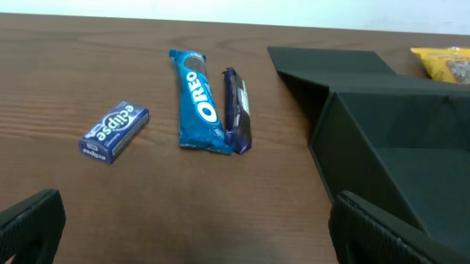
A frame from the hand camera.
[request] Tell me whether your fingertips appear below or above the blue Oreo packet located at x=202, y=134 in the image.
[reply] below
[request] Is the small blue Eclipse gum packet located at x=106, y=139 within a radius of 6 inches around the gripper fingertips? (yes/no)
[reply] no
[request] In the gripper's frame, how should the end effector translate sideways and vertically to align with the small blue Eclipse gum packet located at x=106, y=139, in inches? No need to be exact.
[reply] 4 to the left / 4 down
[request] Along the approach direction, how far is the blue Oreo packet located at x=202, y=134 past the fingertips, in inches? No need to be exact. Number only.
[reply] 7
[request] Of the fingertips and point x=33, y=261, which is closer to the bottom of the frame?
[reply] point x=33, y=261
